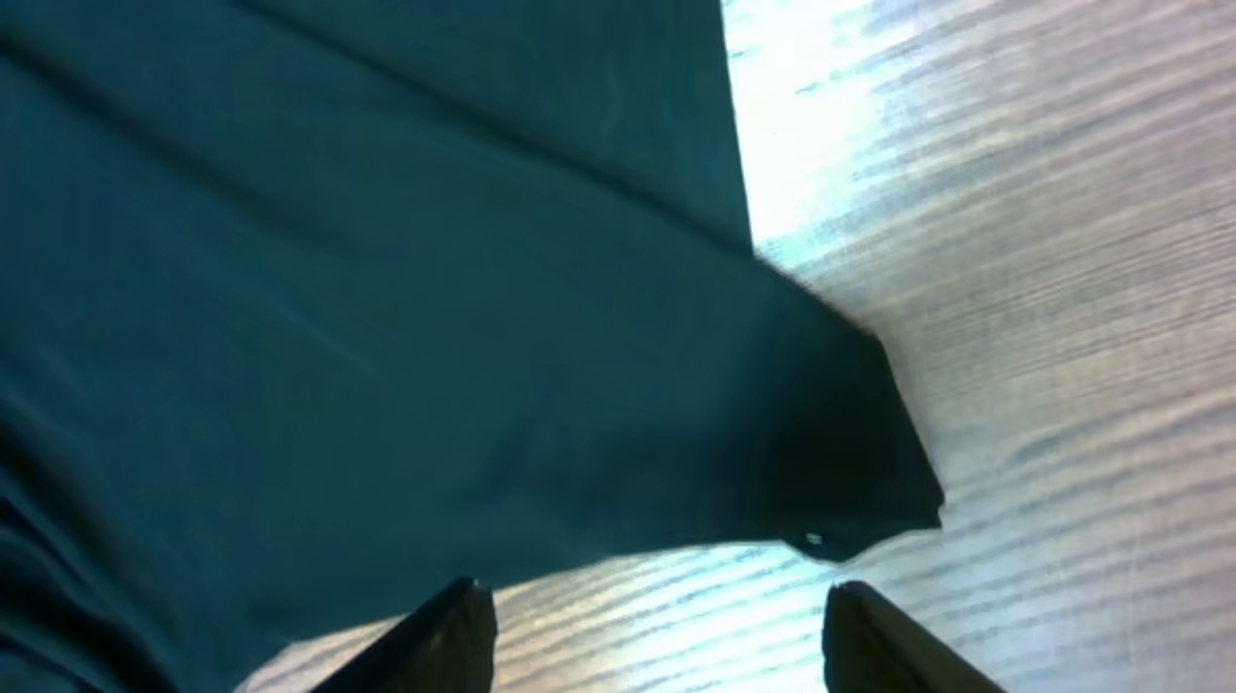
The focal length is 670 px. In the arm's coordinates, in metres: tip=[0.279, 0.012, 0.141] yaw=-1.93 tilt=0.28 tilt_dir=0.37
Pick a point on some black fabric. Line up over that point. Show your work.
Black fabric: at (410, 350)
Where the gripper would land: (739, 379)
Offset right in the image ~ -0.128 m
Offset up in the image ~ 0.004 m
Image right, in the arm's axes = (cos(yaw), sin(yaw)) = (cos(-1.93), sin(-1.93)) = (-0.352, -0.936)
Image up, in the arm's axes = (-sin(yaw), cos(yaw)) = (0.936, -0.352)
Move = offset right * image right + offset up * image up = -0.128 * (-0.352, -0.936) + 0.004 * (0.936, -0.352) = (0.049, 0.118) m
Target = tip + move = (0.279, 0.012) + (0.049, 0.118) = (0.328, 0.130) m
Distance to move = sqrt(0.049**2 + 0.118**2) = 0.128 m
Lined up before moving (within 0.02 m)? 0.128 >= 0.02, so no
